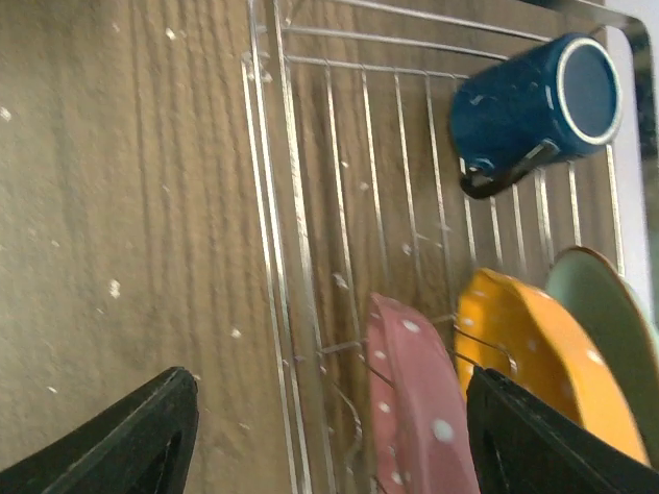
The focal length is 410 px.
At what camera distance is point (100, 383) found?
0.749ft

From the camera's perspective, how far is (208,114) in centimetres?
26.0

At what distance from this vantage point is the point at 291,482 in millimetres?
283

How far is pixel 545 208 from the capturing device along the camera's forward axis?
0.423m

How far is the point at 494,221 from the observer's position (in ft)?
1.265

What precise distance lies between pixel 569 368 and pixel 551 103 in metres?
0.170

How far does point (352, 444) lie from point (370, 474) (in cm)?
3.0

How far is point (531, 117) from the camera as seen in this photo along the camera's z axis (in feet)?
0.872

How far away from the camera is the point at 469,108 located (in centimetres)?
30.8

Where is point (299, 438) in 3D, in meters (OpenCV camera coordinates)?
(-0.021, 0.135, 0.286)

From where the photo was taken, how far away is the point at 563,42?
0.260m

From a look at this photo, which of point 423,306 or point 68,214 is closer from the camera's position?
point 68,214

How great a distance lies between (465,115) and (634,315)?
0.578 feet

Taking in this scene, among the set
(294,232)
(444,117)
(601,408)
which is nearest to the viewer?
(601,408)

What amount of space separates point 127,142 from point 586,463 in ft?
0.839

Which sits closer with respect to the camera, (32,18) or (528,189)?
(32,18)

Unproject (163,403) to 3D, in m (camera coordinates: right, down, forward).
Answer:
(-0.031, 0.029, 0.076)

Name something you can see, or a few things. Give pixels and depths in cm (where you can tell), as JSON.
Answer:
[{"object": "orange-backed plate", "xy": [516, 355], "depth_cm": 25.5}, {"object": "pink-red dotted plate", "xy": [422, 403]}, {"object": "mint-green dish", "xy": [610, 320], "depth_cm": 25.1}]
